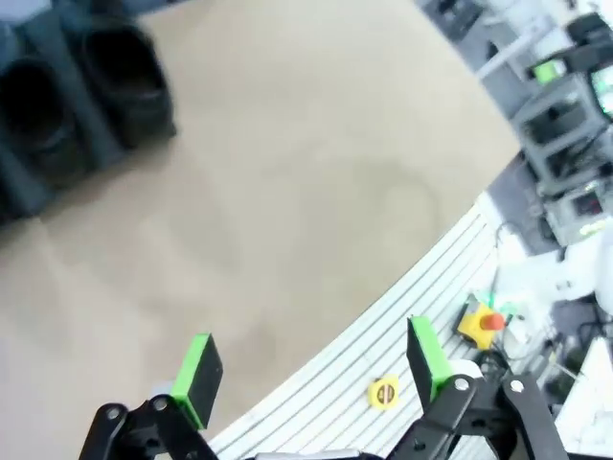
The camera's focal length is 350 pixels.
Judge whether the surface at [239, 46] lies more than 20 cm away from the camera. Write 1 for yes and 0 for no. 1
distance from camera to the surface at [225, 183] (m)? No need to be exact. Approximately 0.45 m.
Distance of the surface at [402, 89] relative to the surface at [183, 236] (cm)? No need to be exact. Approximately 48 cm.
